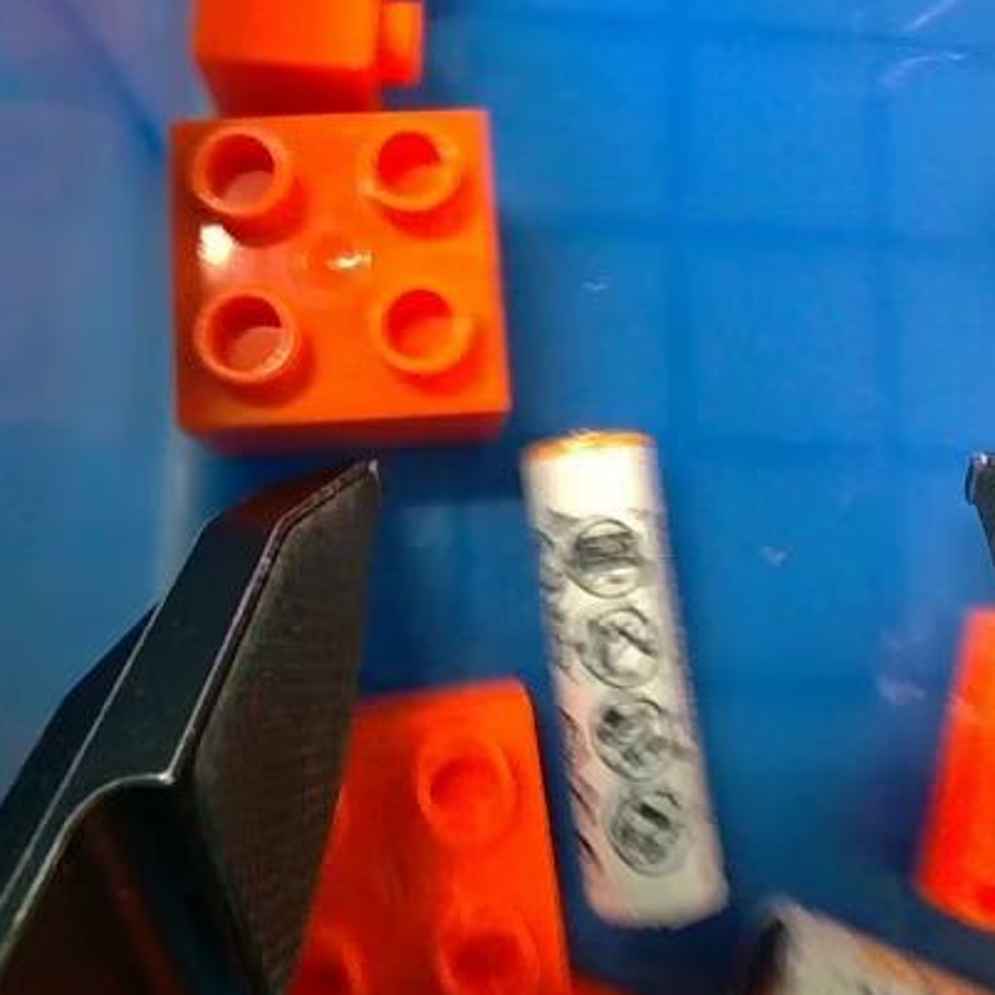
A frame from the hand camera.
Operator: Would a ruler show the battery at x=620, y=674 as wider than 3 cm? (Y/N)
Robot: N
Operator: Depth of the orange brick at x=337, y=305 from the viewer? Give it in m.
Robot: Maybe 0.094 m.
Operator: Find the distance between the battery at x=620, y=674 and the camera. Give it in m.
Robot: About 0.099 m.
